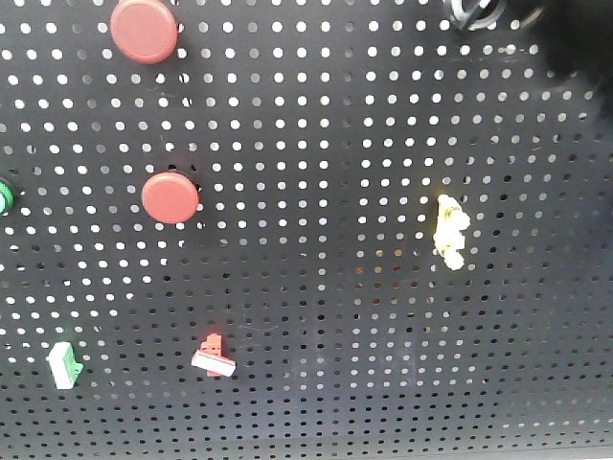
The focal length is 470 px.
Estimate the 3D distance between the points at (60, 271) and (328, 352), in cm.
23.6
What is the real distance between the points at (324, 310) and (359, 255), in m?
0.06
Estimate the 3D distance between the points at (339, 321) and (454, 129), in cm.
18.7
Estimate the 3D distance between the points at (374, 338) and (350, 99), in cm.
21.4
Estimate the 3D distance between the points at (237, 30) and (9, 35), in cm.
14.3
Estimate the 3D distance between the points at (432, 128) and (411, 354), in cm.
21.0
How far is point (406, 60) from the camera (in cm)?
32.2
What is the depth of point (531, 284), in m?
0.41
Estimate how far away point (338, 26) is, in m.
0.31
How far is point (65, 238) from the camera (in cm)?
36.5
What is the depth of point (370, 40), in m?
0.32
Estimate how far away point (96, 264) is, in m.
0.38
